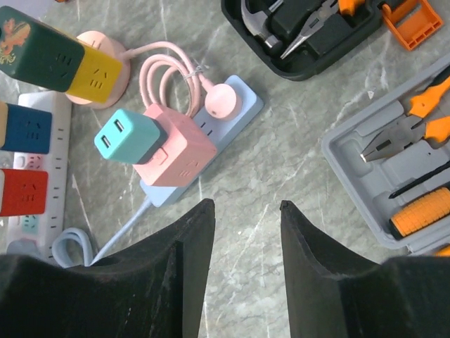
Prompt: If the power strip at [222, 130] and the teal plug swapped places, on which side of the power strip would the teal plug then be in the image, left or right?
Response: right

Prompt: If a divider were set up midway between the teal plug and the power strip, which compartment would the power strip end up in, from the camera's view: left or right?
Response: right

